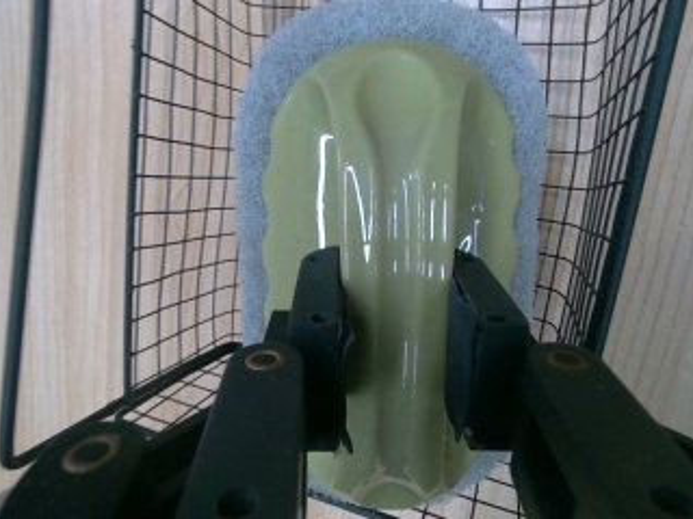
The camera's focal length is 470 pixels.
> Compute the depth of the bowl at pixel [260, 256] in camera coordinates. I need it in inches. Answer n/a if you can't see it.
n/a
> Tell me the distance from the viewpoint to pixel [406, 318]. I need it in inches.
3.5
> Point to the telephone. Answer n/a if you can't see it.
n/a
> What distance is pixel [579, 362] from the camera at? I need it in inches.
2.9
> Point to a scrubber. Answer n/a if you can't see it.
[390, 204]
